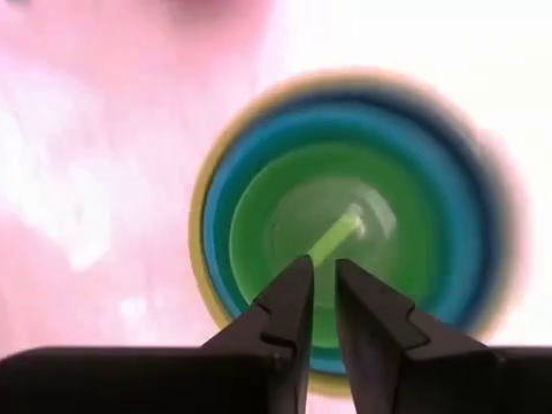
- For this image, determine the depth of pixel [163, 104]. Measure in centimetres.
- Estimated at 35.0 cm.
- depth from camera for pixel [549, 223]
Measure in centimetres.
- Looks like 27.1 cm.
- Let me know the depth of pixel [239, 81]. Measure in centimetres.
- Estimated at 33.2 cm.
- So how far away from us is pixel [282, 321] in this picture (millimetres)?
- Roughly 67 mm from the viewpoint.
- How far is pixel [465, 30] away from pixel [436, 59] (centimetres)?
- I get 3.0 cm.
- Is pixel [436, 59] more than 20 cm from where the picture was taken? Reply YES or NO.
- YES
